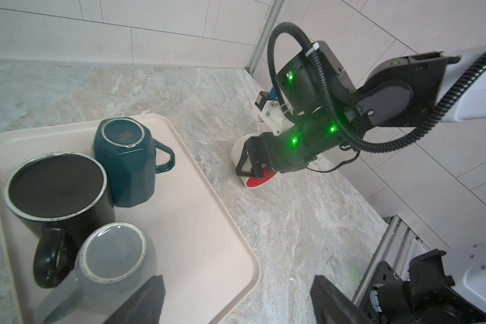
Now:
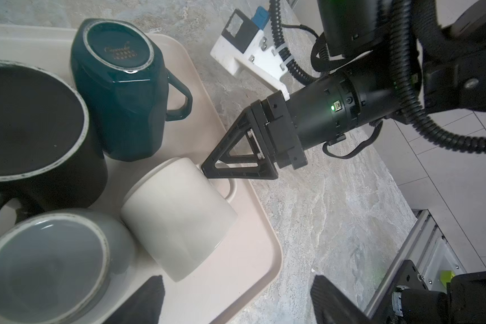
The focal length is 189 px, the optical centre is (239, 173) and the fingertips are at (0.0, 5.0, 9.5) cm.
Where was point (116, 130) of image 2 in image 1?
[121, 184]
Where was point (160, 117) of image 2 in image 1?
[151, 172]
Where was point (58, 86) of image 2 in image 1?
[86, 161]
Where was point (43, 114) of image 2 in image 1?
[79, 178]
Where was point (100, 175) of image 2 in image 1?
[111, 217]
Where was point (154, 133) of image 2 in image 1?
[148, 184]
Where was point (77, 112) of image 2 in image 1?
[99, 173]
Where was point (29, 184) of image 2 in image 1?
[74, 221]
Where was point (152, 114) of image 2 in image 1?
[145, 170]
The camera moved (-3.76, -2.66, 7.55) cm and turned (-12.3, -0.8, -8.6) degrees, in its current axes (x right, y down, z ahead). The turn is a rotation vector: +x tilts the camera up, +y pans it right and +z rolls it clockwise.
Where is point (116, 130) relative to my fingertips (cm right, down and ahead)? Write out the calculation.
Match in image 1: (121, 184)
Lens distortion: small
With the camera's turn undone = (121, 184) rotated by (12.3, 0.8, 8.6) degrees = (125, 125)
Parallax in x = 125 - 116 = 9 px, too small to triangulate
Depth by eye ≈ 17.2 cm
Right of the camera ≈ -11.2 cm
Down from the camera ≈ -3.7 cm
Offset = (right, down, depth) - fingertips = (-11.2, -3.7, 17.2) - (0.0, 5.0, 9.5) = (-11.2, -8.7, 7.7) cm
Would closing now pinch that exact spot? no
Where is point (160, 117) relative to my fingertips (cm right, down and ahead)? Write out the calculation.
Match in image 1: (151, 172)
Lens distortion: small
With the camera's turn undone = (151, 172) rotated by (12.3, 0.8, 8.6) degrees = (156, 118)
Parallax in x = 156 - 160 = -4 px, too small to triangulate
Depth by eye ≈ 19.0 cm
Right of the camera ≈ -7.9 cm
Down from the camera ≈ -5.2 cm
Offset = (right, down, depth) - fingertips = (-7.9, -5.2, 19.0) - (0.0, 5.0, 9.5) = (-7.9, -10.2, 9.5) cm
Would closing now pinch that exact spot? no
